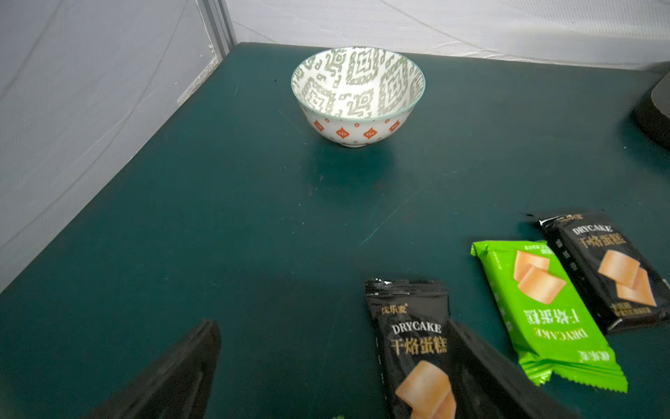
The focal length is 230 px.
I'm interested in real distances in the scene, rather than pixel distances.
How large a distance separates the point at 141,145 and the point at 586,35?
2.061 feet

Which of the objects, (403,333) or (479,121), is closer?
(403,333)

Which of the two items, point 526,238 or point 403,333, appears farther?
point 526,238

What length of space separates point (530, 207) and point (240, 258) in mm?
233

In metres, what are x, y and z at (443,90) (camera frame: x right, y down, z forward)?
(0.142, -0.137, 0.300)

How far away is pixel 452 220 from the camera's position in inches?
7.32

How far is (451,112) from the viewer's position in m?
0.271

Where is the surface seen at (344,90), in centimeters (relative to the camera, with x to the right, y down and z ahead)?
(1.4, -12.7, 27.6)

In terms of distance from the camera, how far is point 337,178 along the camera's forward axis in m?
0.214

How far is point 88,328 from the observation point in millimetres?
148

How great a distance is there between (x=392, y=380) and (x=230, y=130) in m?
0.260

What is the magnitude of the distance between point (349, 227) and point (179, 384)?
0.133 m

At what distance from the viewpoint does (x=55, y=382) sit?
5.20 inches

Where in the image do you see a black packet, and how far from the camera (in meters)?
(409, 337), 0.126 meters

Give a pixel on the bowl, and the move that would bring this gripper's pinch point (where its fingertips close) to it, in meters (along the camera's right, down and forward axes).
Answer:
(357, 94), offset (0.029, -0.172, 0.181)

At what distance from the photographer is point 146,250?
179 millimetres

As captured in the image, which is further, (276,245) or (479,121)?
(479,121)

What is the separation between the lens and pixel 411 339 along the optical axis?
12.6 cm

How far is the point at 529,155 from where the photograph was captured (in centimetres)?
22.7
